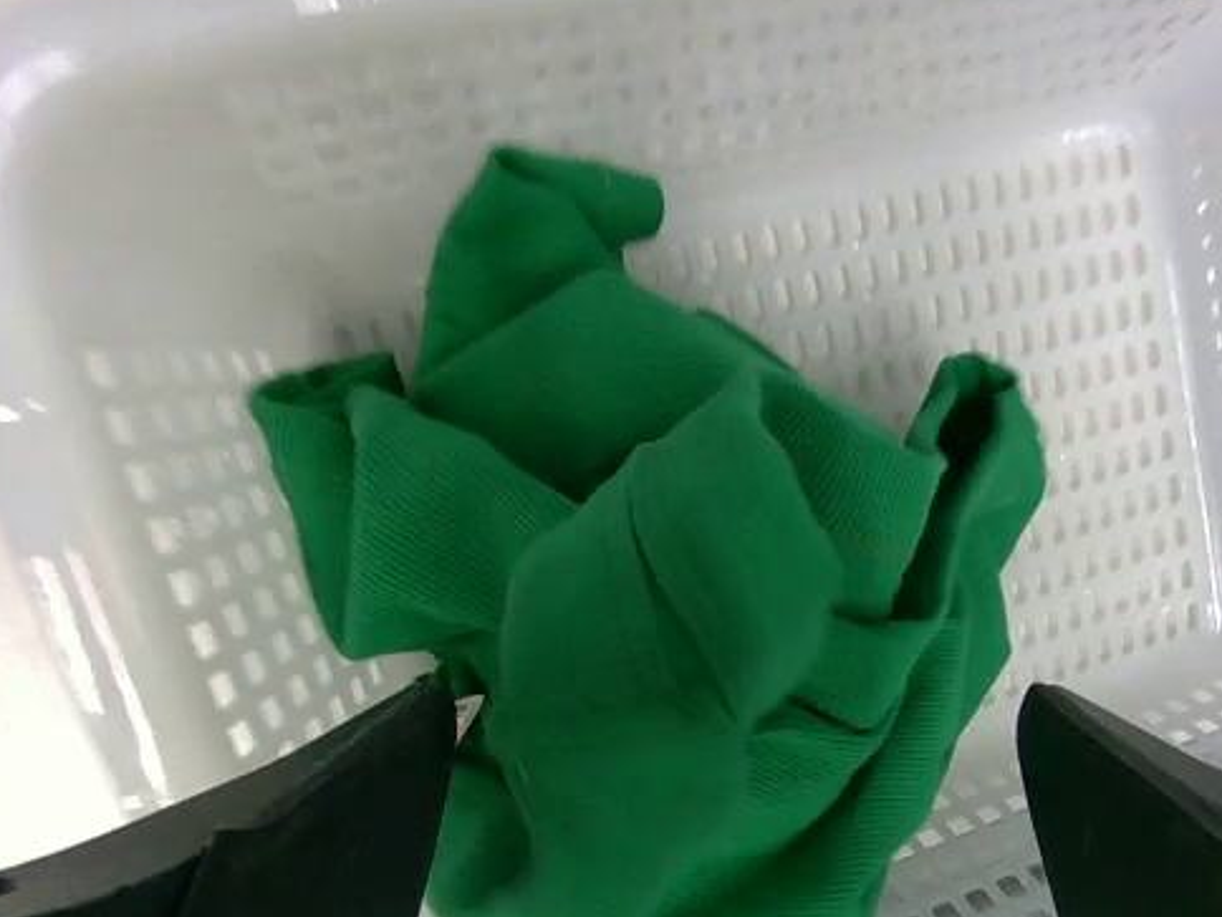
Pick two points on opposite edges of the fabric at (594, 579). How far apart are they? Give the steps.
Physical size ≈ 18.1 cm
Opposite edges: (252, 397), (945, 766)
Apparent size = √((945 − 252)² + (766 − 397)²) = 785 px
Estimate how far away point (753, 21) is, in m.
0.203
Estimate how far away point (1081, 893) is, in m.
0.125
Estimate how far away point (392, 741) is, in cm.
12.5
